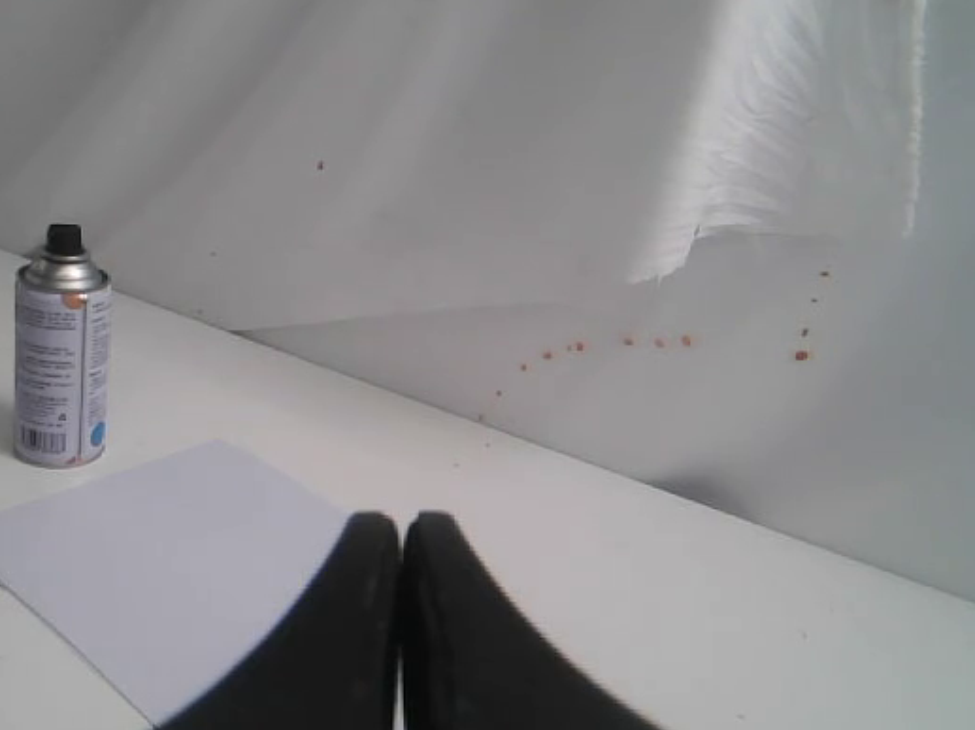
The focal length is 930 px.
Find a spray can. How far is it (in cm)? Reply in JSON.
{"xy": [63, 293], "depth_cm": 57.8}
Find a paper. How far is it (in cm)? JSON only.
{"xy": [165, 566], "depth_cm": 55.0}
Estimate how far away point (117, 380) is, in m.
0.768
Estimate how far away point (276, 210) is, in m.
0.820
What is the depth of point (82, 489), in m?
0.612
